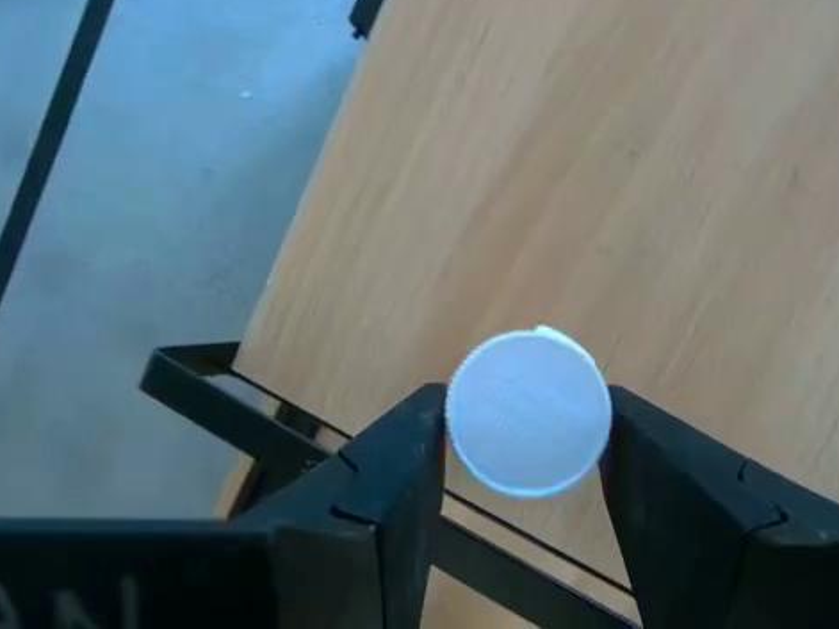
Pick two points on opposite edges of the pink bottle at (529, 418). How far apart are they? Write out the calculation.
True size: about 2.7 cm
Opposite edges: (529, 330), (529, 498)
Apparent size = 498 - 330 = 168 px
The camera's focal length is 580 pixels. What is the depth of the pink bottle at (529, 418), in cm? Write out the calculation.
Depth = focal length * true size / apparent size = 580 * 2.7 / 168 = 9.3 cm
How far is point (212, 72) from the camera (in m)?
1.227
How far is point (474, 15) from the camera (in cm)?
15.1
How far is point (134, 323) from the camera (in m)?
1.282
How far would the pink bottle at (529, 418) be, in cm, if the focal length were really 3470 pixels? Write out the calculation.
Depth = focal length * true size / apparent size = 3470 * 2.7 / 168 = 55.8 cm
